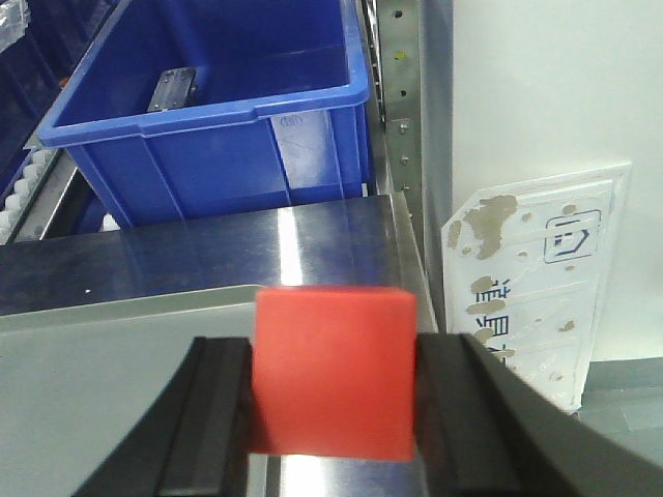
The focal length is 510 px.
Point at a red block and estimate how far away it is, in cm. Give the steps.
Position in the image: (333, 380)
Edge pixels: (331, 455), (335, 287)
Size in the image = √((335 − 331)² + (455 − 287)²) = 168 px
Actual size ≈ 3.5 cm
Distance from the camera = focal length × actual size / size in the image = 510 × 3.5 / 168 = 10.6 cm
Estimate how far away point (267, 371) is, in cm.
10.4
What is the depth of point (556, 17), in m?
0.674
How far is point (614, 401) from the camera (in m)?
1.185
